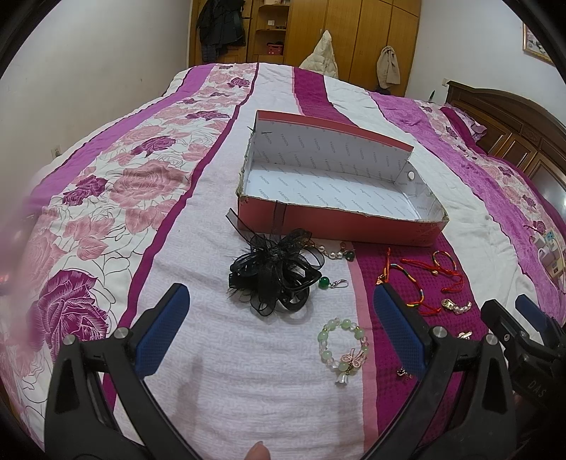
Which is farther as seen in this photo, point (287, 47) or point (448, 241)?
point (287, 47)

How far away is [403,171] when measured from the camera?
0.34 m

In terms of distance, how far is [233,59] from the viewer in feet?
7.43

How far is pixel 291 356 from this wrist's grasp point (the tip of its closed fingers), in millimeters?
65

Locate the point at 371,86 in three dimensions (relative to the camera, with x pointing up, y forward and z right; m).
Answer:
(1.685, 2.076, 1.123)

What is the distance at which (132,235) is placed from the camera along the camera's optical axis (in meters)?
0.20

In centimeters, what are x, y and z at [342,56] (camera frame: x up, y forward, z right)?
(193.3, 185.4, 71.7)

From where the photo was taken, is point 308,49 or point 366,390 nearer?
point 366,390

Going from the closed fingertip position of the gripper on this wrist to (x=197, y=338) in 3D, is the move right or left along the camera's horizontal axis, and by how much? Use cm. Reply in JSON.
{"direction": "left", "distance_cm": 6.2}

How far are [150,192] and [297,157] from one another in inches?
9.10

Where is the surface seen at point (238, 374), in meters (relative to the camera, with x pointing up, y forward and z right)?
(-0.106, 0.127, -0.029)

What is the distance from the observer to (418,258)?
0.760 ft

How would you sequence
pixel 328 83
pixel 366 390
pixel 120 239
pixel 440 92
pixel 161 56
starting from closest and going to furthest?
pixel 366 390
pixel 120 239
pixel 328 83
pixel 440 92
pixel 161 56

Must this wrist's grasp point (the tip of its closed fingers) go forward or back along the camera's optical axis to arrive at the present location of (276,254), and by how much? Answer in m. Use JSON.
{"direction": "forward", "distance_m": 0.038}

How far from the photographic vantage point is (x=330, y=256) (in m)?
0.22

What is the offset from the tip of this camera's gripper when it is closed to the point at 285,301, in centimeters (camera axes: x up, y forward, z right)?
(-2.5, 3.4, 0.5)

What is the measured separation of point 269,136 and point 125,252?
25.2cm

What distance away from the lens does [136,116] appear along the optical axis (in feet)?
1.74

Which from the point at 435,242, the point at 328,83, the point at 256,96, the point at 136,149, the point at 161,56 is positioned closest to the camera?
the point at 435,242

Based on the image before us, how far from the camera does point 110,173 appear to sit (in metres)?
0.28

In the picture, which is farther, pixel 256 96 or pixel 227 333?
pixel 256 96

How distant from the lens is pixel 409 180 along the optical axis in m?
0.32

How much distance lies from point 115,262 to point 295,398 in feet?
0.67

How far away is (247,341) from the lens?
146 millimetres

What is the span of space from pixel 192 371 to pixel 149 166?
0.974ft

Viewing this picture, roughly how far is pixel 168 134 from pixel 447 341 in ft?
1.62

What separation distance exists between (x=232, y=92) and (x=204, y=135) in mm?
578
